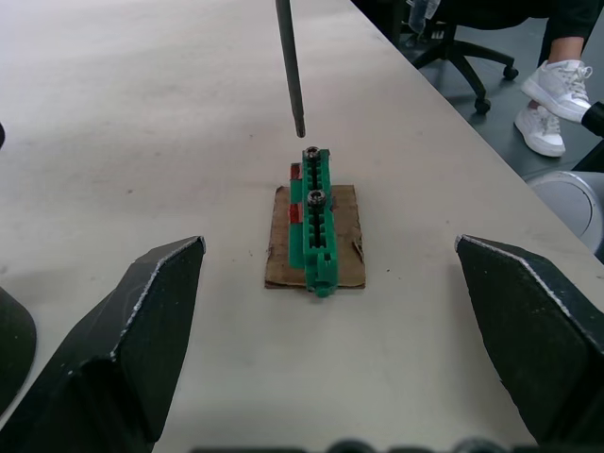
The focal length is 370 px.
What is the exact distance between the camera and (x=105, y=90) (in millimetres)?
191

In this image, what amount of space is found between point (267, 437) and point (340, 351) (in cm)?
2.5

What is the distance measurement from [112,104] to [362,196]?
13.4 cm

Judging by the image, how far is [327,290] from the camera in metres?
0.10

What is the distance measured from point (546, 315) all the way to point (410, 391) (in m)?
0.03

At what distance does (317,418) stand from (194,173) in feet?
0.31

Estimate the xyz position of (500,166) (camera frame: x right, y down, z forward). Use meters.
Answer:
(0.072, -0.021, 0.132)

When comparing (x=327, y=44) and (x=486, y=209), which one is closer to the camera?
(x=486, y=209)

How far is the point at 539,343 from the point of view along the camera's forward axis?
0.217ft

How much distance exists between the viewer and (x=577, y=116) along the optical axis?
0.96 metres

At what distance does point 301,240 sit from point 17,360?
0.08m

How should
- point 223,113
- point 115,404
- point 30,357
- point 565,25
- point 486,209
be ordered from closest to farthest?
point 115,404 < point 30,357 < point 486,209 < point 223,113 < point 565,25

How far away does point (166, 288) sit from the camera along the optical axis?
76mm

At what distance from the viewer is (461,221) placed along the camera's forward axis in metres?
0.12

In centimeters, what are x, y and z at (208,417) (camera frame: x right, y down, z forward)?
(-2.0, 4.1, 7.8)

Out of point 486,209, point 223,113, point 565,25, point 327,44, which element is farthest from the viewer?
point 565,25

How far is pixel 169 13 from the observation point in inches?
10.61

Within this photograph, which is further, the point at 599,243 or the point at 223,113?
the point at 599,243

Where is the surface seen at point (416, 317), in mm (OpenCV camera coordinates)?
(29, 23, 93)

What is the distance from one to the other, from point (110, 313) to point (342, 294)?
5.7cm

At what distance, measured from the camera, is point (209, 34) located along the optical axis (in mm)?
238

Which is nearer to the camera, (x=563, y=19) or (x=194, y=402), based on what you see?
(x=194, y=402)

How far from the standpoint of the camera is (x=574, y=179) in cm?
27.0
